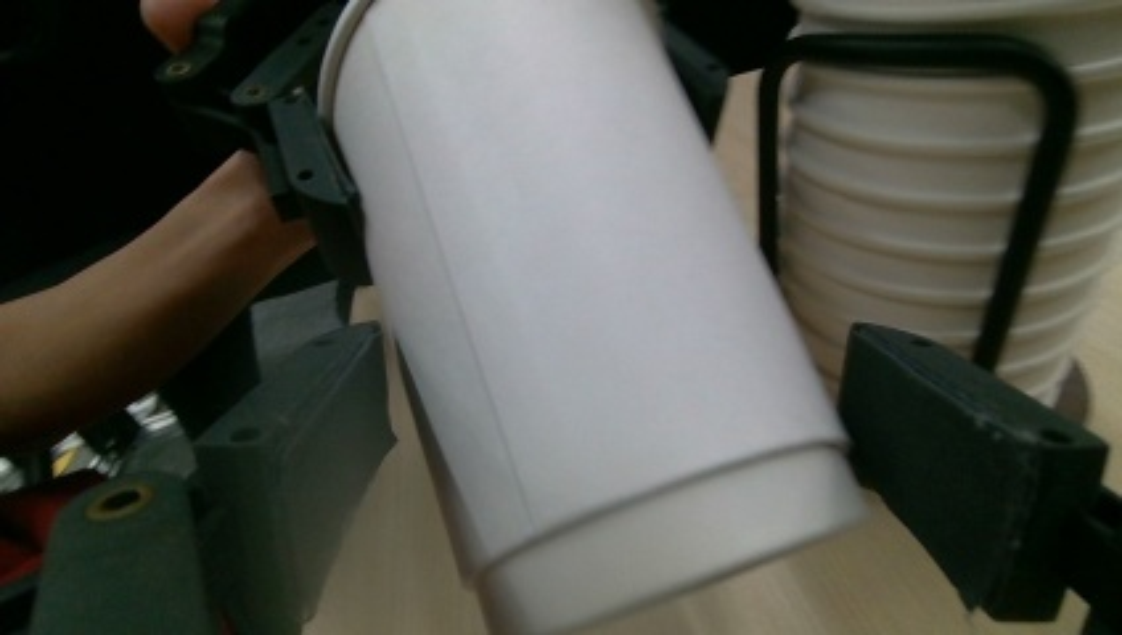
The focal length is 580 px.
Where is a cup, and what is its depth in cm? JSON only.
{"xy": [583, 305], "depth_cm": 8.5}
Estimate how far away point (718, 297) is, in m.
0.073
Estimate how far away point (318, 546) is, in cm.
7.2
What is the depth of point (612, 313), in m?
0.081
